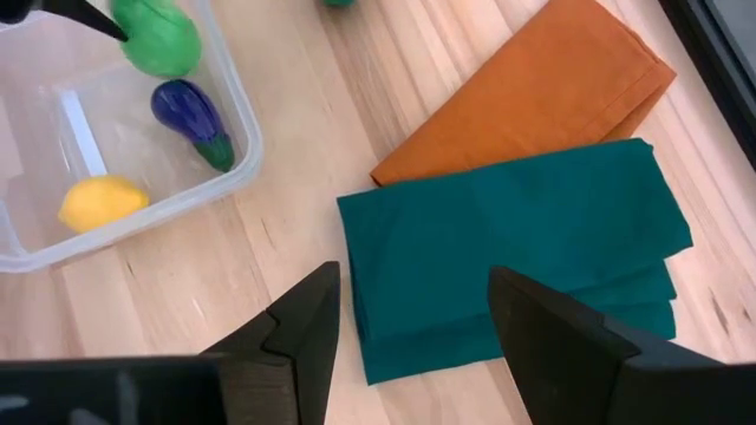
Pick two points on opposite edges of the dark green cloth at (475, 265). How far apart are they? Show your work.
Actual size: about 23.3 cm
Edge pixels: (352, 284), (688, 233)
Size in pixels = sqrt((688 - 352)^2 + (284 - 233)^2) = 340 px
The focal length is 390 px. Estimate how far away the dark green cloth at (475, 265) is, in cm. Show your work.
Distance from the camera = focal length * actual size / size in pixels = 390 * 23.3 / 340 = 26.7 cm
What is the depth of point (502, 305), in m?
0.10
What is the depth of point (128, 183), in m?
0.26
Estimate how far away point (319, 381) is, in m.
0.08
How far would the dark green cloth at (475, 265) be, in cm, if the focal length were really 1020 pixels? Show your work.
Distance from the camera = focal length * actual size / size in pixels = 1020 * 23.3 / 340 = 69.9 cm
